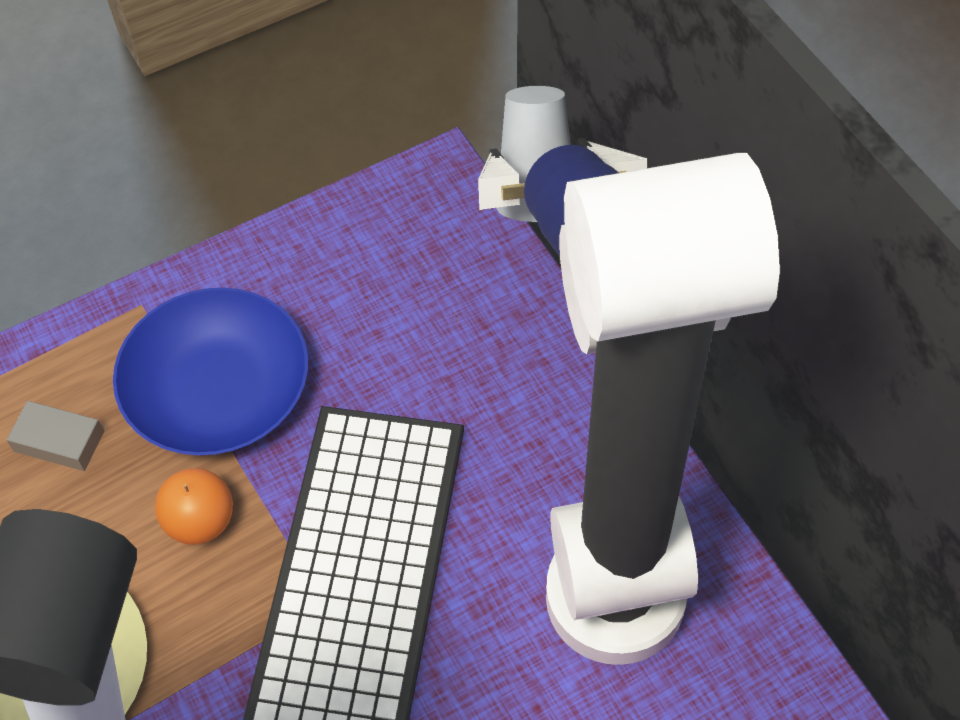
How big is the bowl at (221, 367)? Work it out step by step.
True span ≈ 17.4 cm
Edges: (117, 402), (304, 340)
Apparent span = √((304 − 117)² + (402 − 340)²) = 197 px
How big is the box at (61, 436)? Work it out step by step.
True span ≈ 7.4 cm
Edges: (15, 424), (96, 446)
Apparent span = √((96 − 15)² + (446 − 424)²) = 84 px
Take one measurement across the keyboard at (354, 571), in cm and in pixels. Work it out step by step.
True span ≈ 12.9 cm
Edges: (283, 558), (433, 587)
Apparent span = √((433 − 283)² + (587 − 558)²) = 153 px
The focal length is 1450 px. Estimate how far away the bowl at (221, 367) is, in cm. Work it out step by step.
Distance from the camera = focal length × true span ÷ apparent span = 1450 × 17.4 ÷ 197 = 128.1 cm
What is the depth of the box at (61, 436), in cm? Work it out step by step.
Distance from the camera = focal length × true span ÷ apparent span = 1450 × 7.4 ÷ 84 = 127.7 cm
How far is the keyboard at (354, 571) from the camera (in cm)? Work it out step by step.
Distance from the camera = focal length × true span ÷ apparent span = 1450 × 12.9 ÷ 153 = 122.3 cm
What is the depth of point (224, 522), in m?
1.222
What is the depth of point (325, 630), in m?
1.188
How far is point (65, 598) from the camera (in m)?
0.618
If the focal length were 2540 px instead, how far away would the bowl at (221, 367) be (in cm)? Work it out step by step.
Distance from the camera = focal length × true span ÷ apparent span = 2540 × 17.4 ÷ 197 = 224.3 cm
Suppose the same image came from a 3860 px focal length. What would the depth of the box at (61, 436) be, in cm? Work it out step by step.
Distance from the camera = focal length × true span ÷ apparent span = 3860 × 7.4 ÷ 84 = 340.0 cm
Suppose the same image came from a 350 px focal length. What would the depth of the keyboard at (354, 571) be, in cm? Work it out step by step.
Distance from the camera = focal length × true span ÷ apparent span = 350 × 12.9 ÷ 153 = 29.5 cm
